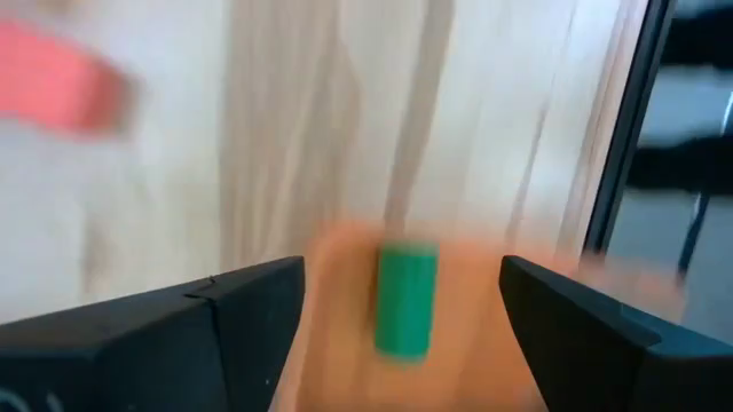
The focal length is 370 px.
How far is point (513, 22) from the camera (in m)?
0.200
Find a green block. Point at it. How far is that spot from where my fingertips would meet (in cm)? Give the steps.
Where the fingertips would meet: pixel (404, 274), depth: about 11.0 cm
Green block: pixel (406, 300), depth: about 19.7 cm
Forward = object depth - fingertip depth = 19.7 - 11.0 = 8.7 cm
Right of the fingertips: about 0.9 cm
Down from the fingertips: about 2.9 cm
Distance = sqrt(forward^2 + right^2 + down^2) = sqrt(8.7^2 + 0.9^2 + 2.9^2) = 9.2 cm
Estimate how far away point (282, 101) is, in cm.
17.2
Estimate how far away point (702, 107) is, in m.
0.252
